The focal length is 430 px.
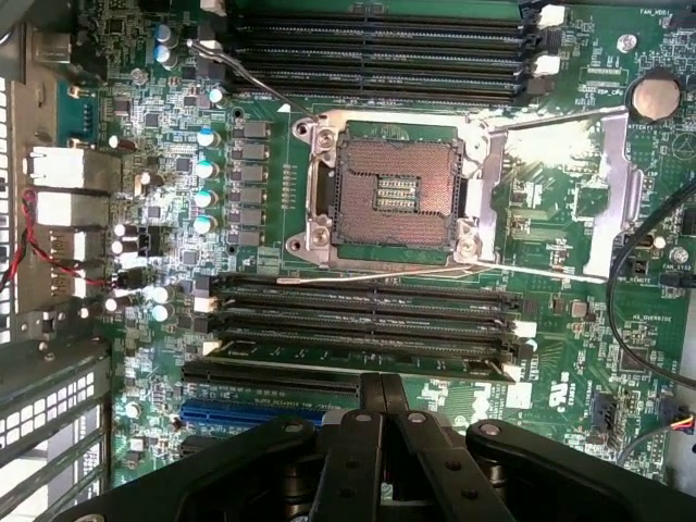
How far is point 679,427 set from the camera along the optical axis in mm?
199

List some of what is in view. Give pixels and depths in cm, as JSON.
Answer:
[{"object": "ram", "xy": [358, 349], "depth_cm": 21.0}]

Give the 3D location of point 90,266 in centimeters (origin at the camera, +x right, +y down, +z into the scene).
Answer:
(-12.6, 0.0, 20.9)

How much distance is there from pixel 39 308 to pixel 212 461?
6.32 inches

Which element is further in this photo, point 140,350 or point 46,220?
point 140,350

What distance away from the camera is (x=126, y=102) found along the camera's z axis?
210mm

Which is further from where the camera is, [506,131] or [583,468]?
[506,131]

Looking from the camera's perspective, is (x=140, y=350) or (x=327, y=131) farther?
(x=140, y=350)

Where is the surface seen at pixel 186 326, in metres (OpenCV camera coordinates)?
(-0.083, 0.031, 0.220)

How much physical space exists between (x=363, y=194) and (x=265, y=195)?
48mm

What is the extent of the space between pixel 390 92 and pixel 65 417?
211 millimetres

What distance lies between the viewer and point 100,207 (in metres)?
0.21

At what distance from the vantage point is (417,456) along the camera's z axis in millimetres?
91

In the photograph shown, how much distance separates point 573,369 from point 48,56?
283mm

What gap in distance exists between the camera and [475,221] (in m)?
0.20

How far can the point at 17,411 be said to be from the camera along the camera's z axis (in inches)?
6.54

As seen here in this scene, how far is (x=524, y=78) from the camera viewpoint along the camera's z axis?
0.19 m

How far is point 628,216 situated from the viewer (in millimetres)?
141
